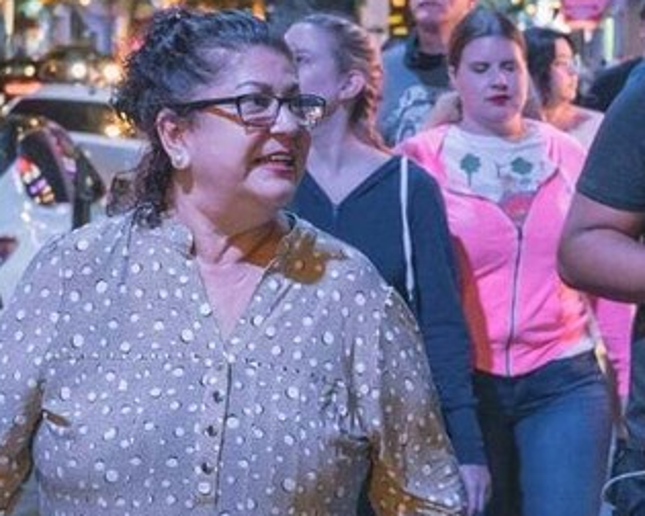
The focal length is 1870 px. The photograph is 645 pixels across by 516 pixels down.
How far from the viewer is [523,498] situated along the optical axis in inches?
202

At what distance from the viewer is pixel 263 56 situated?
309 centimetres

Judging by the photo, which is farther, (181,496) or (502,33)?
(502,33)

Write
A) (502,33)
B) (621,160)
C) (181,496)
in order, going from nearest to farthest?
(181,496) < (621,160) < (502,33)

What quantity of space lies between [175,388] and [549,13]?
168ft

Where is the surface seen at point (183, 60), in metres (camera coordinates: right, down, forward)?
(-0.23, -0.33, 3.10)

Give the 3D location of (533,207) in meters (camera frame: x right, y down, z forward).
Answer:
(0.61, -0.14, 5.38)

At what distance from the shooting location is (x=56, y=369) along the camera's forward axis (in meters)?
2.95

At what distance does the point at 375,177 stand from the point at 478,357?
2.22ft

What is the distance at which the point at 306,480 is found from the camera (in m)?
2.89

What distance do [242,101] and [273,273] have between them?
0.28 meters

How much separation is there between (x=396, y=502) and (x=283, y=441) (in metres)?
0.34

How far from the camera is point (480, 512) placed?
15.6ft

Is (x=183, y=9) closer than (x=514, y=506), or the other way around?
(x=183, y=9)

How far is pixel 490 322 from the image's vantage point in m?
5.16

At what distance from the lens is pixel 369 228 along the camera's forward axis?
15.5 feet

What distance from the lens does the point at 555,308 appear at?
5.24 m

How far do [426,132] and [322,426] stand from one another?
2960 mm

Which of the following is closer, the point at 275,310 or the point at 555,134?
the point at 275,310

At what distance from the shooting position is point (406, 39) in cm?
839

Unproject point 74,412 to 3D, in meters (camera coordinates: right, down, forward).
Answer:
(-0.38, 0.24, 2.91)

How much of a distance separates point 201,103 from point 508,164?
250 cm

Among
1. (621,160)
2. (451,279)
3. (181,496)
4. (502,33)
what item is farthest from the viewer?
(502,33)
